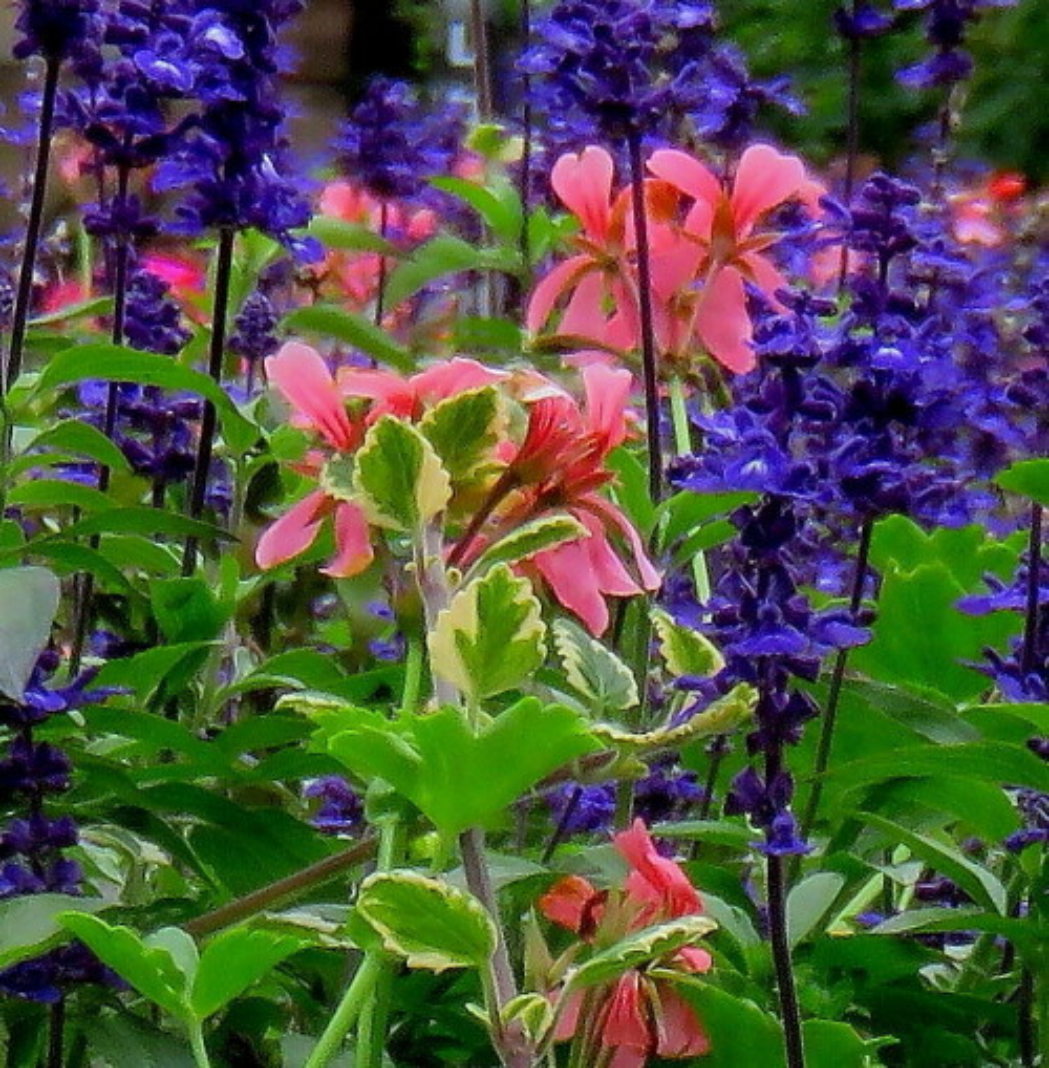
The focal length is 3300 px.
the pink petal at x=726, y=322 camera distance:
76 centimetres.
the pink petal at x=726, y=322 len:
2 centimetres.
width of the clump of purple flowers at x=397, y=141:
4 centimetres.
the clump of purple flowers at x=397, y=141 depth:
102 centimetres.
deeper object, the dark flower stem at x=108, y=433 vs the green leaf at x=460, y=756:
The dark flower stem.
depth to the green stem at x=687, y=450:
75 centimetres.
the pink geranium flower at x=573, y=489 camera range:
62 centimetres.
